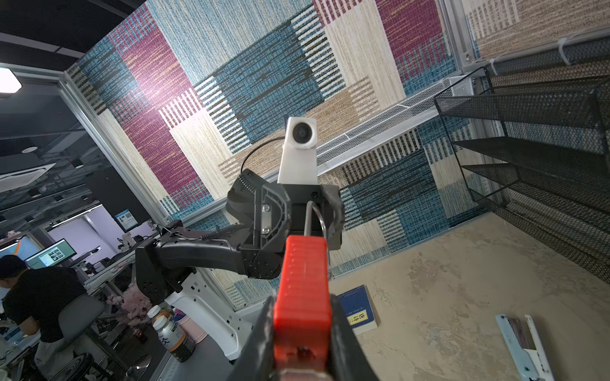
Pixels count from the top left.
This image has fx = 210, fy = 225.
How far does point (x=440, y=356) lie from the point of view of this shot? About 411mm from the camera.
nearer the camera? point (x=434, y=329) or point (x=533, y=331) That's point (x=533, y=331).
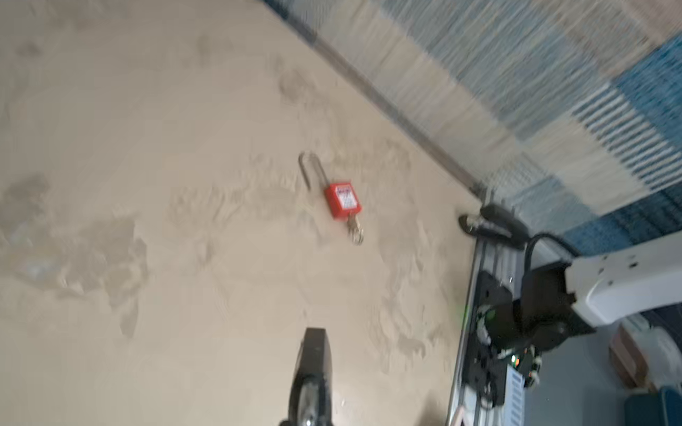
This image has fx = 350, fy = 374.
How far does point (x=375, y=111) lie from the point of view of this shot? About 678mm from the camera.
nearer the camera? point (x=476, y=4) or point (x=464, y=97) That's point (x=476, y=4).
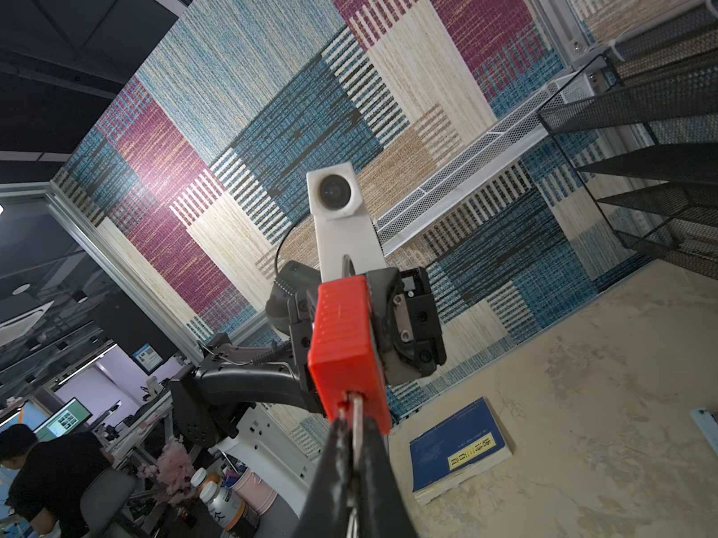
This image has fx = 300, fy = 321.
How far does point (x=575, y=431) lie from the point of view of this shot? About 473mm from the camera.
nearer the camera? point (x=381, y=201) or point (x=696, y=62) That's point (x=696, y=62).
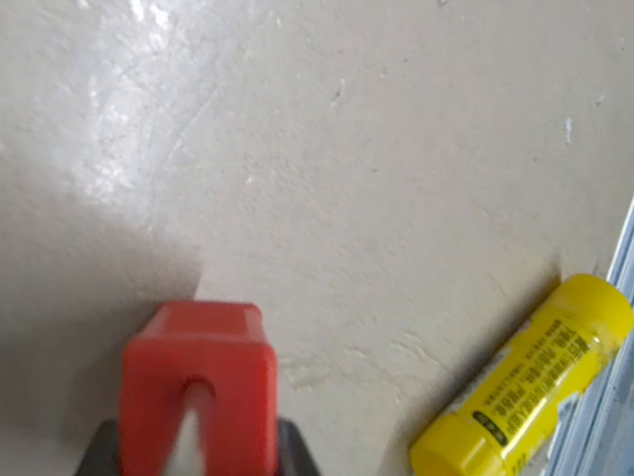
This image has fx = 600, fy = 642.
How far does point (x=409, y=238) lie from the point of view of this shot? About 182mm from the camera.
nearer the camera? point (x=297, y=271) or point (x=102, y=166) That's point (x=102, y=166).
